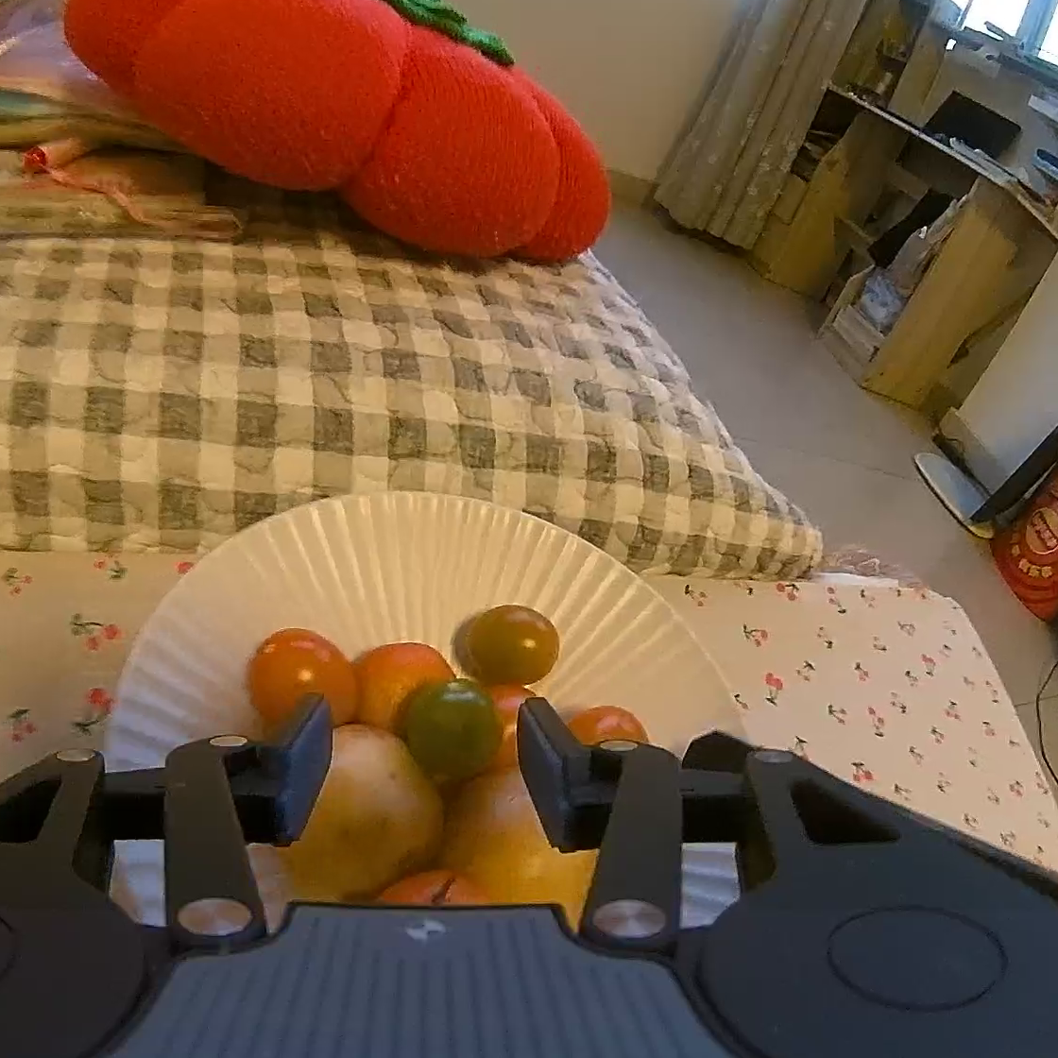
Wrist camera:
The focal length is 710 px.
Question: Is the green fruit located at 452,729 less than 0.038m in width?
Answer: yep

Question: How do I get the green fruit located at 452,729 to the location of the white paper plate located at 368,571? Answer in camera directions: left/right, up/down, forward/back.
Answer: left 0.028m, up 0.044m and forward 0.054m

